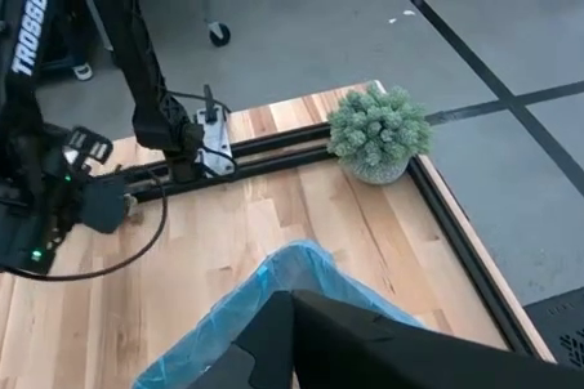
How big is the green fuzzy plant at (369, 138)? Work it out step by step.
Actual size ≈ 13.1 cm
Endpoints: (343, 165), (410, 99)
Size in the image = sqrt((410 - 343)^2 + (165 - 99)^2) = 94 px
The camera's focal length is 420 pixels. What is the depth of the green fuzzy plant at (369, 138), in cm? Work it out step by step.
Distance = focal length * actual size / size in the image = 420 * 13.1 / 94 = 58.5 cm
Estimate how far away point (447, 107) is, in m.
1.869
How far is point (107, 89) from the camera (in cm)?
229.7
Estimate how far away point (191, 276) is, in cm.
63.7
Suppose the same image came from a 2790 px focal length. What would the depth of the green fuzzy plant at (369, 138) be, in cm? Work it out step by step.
Distance = focal length * actual size / size in the image = 2790 * 13.1 / 94 = 388.8 cm
